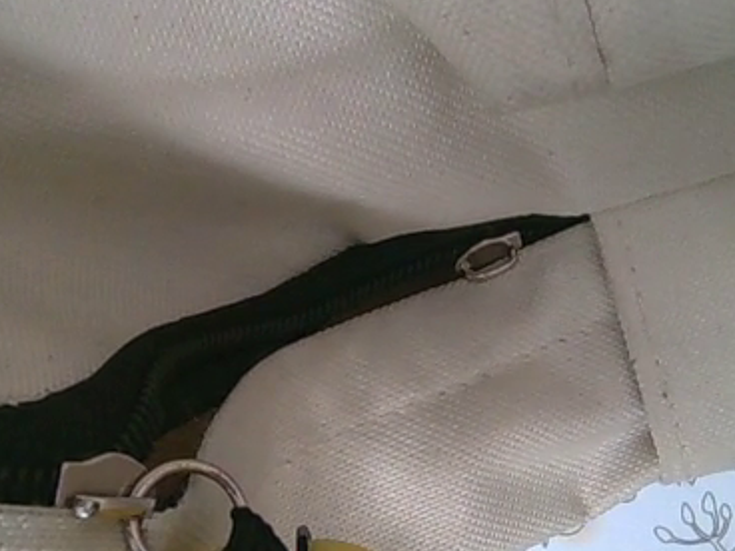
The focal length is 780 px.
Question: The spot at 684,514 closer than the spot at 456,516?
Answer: No.

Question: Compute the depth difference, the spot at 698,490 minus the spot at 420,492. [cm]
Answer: Roughly 7.1 cm.

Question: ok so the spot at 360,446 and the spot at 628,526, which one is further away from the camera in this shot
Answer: The spot at 628,526.

